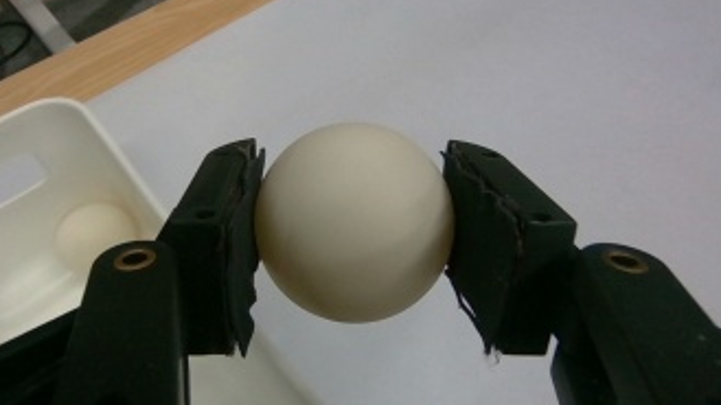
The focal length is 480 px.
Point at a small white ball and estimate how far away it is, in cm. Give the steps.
Pixel: (95, 228)
Edge pixels: (59, 257), (125, 210)
Apparent size = sqrt((125 - 59)**2 + (257 - 210)**2) = 81 px
Actual size ~ 4.0 cm
Distance from the camera = focal length * actual size / apparent size = 480 * 4.0 / 81 = 23.7 cm
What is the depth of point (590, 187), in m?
0.292
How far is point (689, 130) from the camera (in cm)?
31.8
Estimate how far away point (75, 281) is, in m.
0.262
